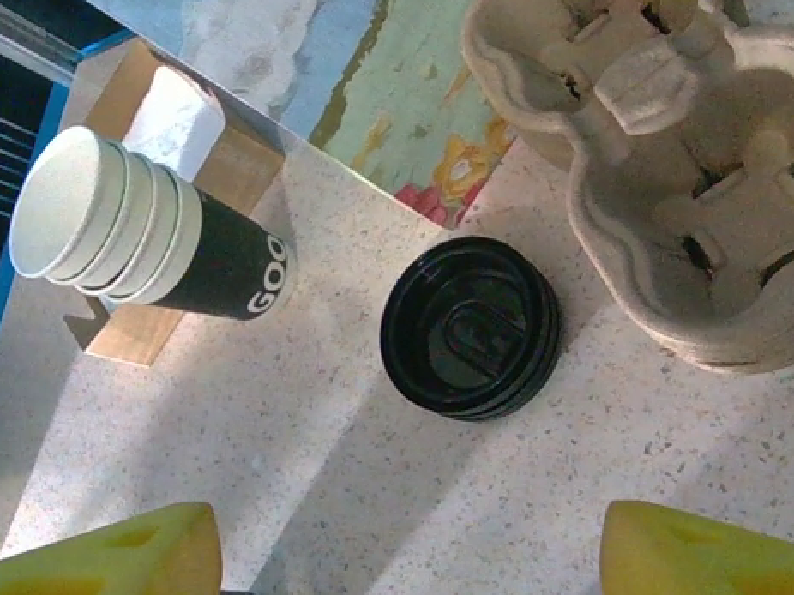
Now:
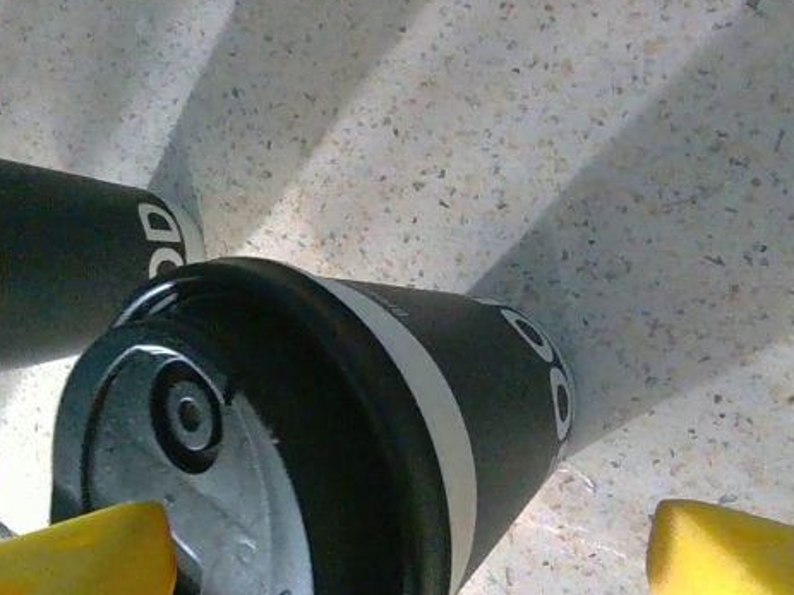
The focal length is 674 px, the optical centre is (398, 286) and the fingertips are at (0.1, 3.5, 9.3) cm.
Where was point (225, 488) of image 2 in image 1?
out of view
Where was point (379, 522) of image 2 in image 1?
out of view
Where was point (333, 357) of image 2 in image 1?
out of view
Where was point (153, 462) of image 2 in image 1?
out of view
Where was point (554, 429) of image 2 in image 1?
out of view
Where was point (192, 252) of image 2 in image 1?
out of view
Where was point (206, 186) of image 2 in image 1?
[298, 591]
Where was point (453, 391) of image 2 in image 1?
out of view
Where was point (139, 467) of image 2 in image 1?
out of view
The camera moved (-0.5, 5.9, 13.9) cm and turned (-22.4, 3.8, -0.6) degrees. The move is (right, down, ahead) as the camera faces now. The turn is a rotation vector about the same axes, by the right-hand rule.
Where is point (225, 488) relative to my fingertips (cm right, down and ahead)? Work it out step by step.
Match in image 1: out of view, so can't triangulate
Depth by eye: about 10.5 cm
Right of the camera = (x - centre x) * depth / focal length = (225 - 398) * 10.5 / 674 = -2.7 cm
Down from the camera = (y - centre y) * depth / focal length = (488 - 286) * 10.5 / 674 = 3.1 cm
Offset = (right, down, depth) - fingertips = (-2.7, 3.1, 10.5) - (0.1, 3.5, 9.3) = (-2.8, -0.4, 1.2) cm
Between the fingers? maybe
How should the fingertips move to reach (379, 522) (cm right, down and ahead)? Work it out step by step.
Match in image 1: out of view, so can't triangulate
Depth by eye: about 10.1 cm
Right of the camera = (x - centre x) * depth / focal length = (379 - 398) * 10.1 / 674 = -0.3 cm
Down from the camera = (y - centre y) * depth / focal length = (522 - 286) * 10.1 / 674 = 3.5 cm
Offset = (right, down, depth) - fingertips = (-0.3, 3.5, 10.1) - (0.1, 3.5, 9.3) = (-0.4, 0.0, 0.8) cm
Between the fingers? maybe
